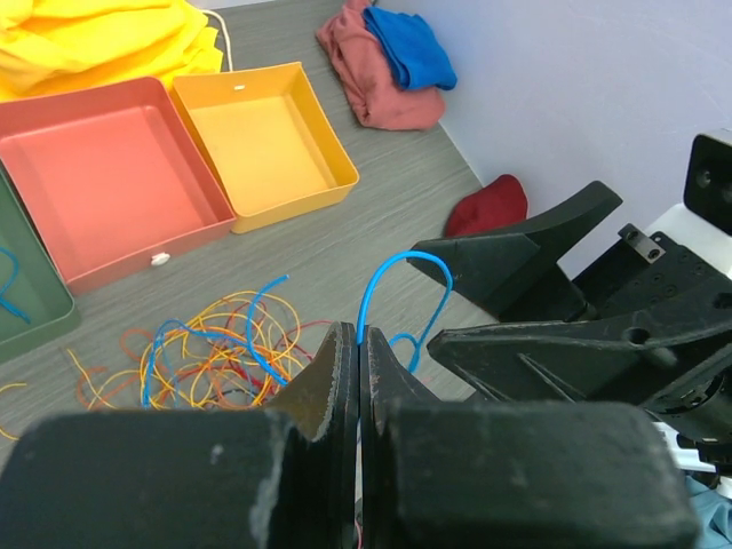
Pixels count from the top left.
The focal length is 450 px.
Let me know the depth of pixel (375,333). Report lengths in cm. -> Roughly 12.6 cm.
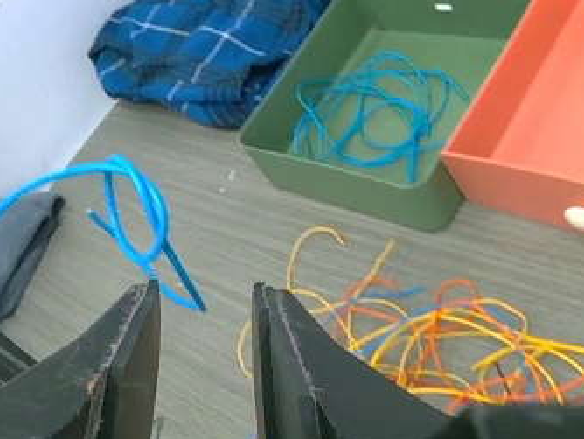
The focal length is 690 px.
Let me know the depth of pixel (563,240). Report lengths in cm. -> Roughly 46.5 cm.
